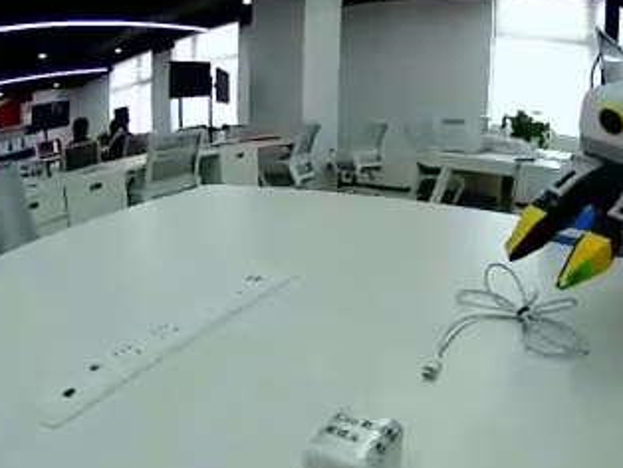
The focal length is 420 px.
### How far into the scene is pixel (286,282), counting from the camera? (in inches)
Estimated at 17.7 inches.

### Which is nearer to the camera, would you say: pixel (181,231) or pixel (175,250)?
That's pixel (175,250).

### If you measured from the camera, would pixel (614,397) or pixel (72,383) be closer?
Pixel (614,397) is closer.

### From the camera, how far is pixel (598,465)? (in inches)
Estimated at 6.6 inches.

